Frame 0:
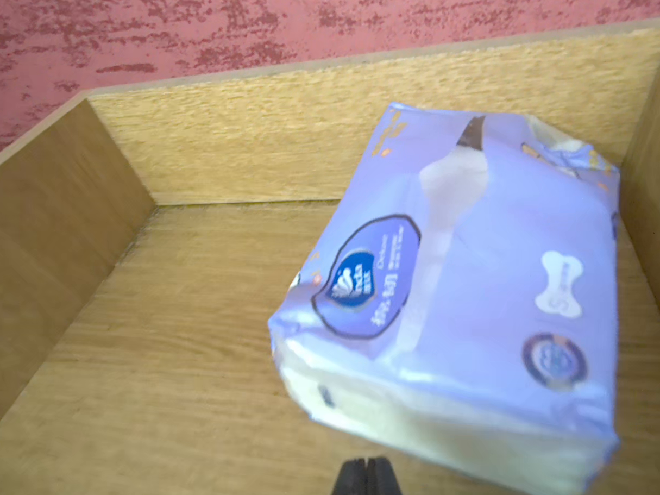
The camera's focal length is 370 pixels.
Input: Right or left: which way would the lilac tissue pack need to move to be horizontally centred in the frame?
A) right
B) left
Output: B)
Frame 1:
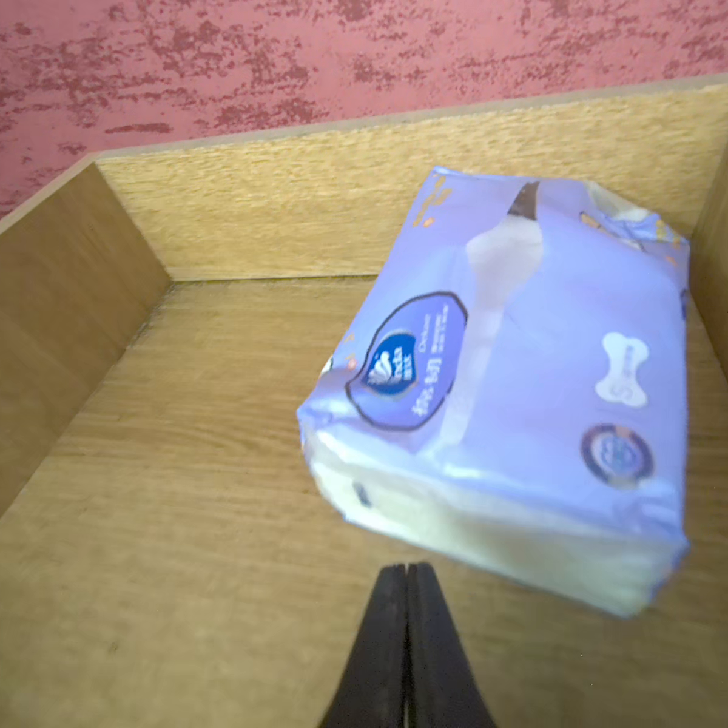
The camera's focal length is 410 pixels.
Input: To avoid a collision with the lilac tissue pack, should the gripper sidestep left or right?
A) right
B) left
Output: B)
